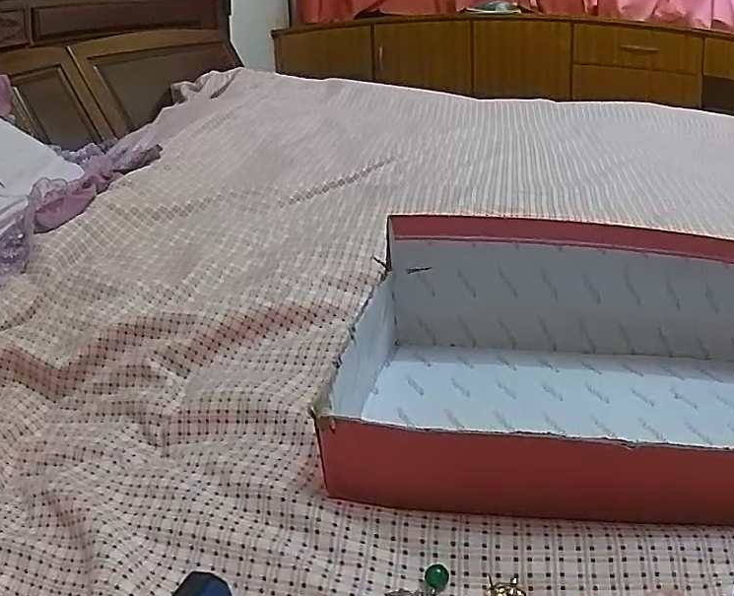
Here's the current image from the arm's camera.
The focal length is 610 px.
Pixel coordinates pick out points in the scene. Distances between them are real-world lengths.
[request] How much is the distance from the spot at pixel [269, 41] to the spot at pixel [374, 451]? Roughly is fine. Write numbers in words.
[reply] two thousand three hundred twenty-nine millimetres
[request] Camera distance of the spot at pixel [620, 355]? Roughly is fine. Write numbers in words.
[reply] three hundred sixty-nine millimetres
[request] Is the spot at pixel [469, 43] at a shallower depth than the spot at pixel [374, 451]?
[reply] no
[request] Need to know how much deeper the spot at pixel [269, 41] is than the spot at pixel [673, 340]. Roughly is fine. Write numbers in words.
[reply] one thousand eight hundred ninety-six millimetres
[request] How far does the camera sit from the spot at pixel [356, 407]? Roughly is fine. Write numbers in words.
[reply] three hundred eleven millimetres
